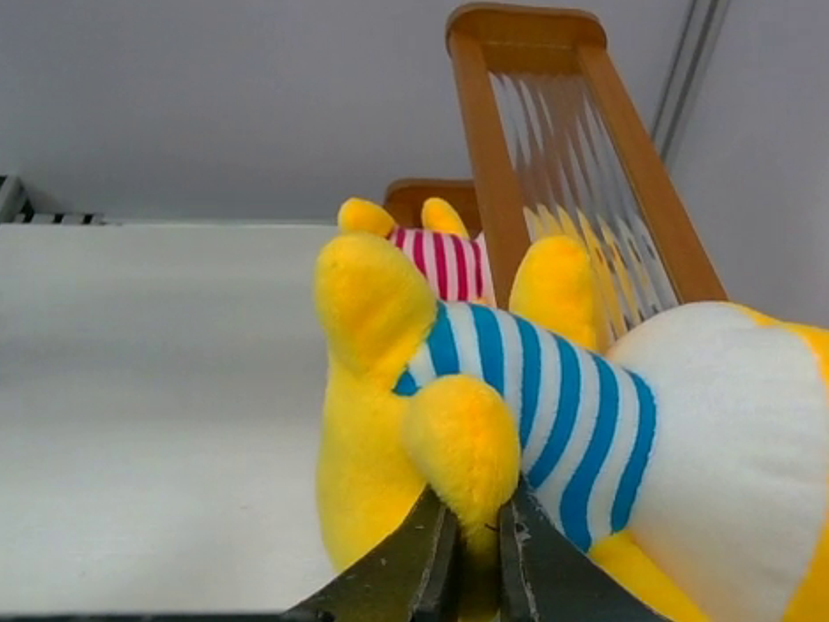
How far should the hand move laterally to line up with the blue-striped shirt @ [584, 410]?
Roughly 0.023 meters right.
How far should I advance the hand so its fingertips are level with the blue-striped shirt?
0.019 meters in the pointing direction.
